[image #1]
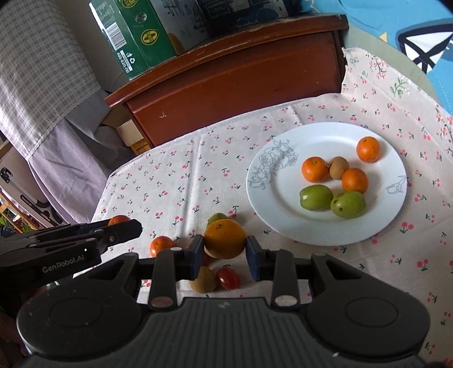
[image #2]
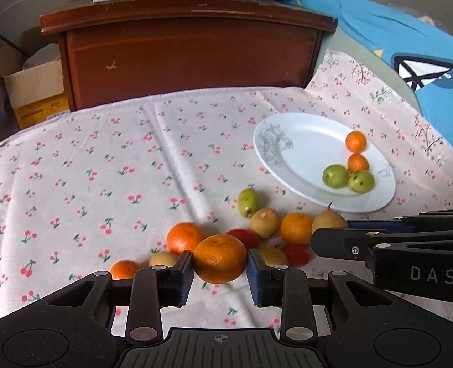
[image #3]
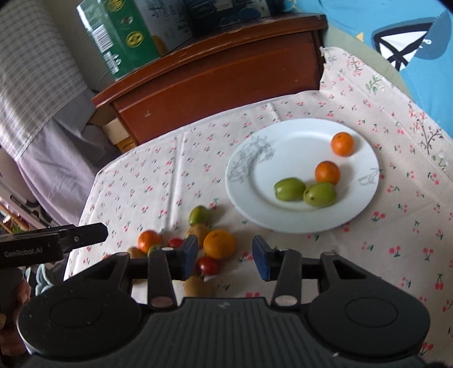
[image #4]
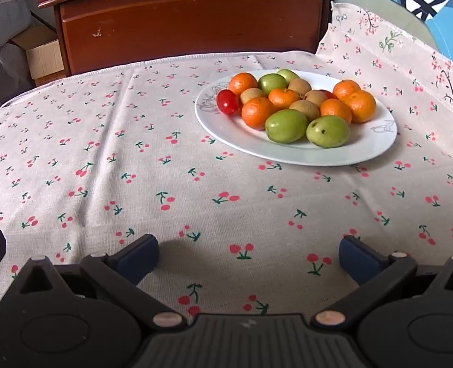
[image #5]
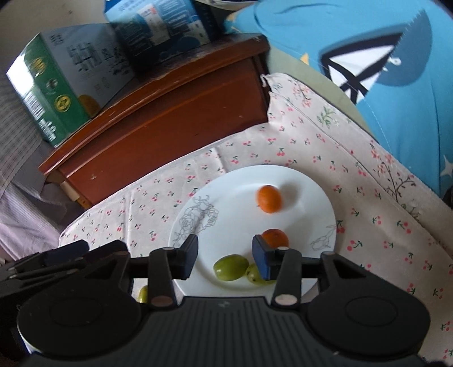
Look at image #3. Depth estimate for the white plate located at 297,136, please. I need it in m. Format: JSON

{"result_m": 0.303}

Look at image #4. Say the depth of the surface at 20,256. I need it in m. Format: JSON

{"result_m": 0.148}

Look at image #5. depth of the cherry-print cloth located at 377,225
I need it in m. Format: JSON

{"result_m": 0.187}

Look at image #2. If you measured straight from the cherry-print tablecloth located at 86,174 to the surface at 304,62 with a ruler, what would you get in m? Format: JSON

{"result_m": 0.429}

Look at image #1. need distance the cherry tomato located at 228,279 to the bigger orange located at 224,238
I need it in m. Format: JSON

{"result_m": 0.072}

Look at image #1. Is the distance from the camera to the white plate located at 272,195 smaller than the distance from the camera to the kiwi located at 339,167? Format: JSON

{"result": false}

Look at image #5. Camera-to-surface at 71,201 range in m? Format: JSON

{"result_m": 0.537}

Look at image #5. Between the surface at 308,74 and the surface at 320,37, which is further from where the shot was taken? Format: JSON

{"result": "surface at 308,74"}

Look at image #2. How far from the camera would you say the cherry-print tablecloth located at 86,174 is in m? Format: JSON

{"result_m": 0.270}

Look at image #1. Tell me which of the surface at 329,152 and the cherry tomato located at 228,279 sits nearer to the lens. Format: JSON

{"result": "cherry tomato located at 228,279"}

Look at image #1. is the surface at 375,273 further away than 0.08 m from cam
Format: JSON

{"result": true}

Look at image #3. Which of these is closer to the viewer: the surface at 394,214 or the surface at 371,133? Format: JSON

{"result": "surface at 394,214"}

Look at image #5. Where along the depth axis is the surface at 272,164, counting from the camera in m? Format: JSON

{"result_m": 0.311}

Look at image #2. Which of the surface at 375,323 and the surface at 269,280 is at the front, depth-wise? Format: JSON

{"result": "surface at 375,323"}

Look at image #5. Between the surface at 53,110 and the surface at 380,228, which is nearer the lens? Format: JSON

{"result": "surface at 380,228"}

